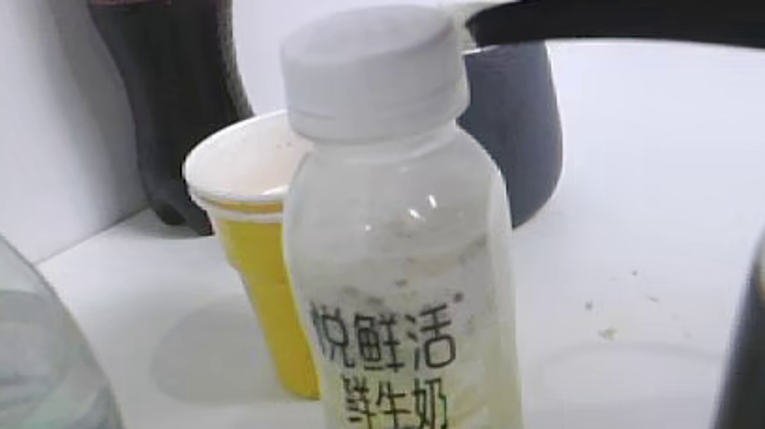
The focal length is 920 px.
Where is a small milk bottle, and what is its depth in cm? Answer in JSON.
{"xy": [398, 266], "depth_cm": 19.9}
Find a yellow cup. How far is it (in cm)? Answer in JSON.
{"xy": [267, 236], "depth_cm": 28.5}
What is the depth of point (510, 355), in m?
0.233
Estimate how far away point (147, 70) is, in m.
0.413
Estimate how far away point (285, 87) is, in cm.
19.7
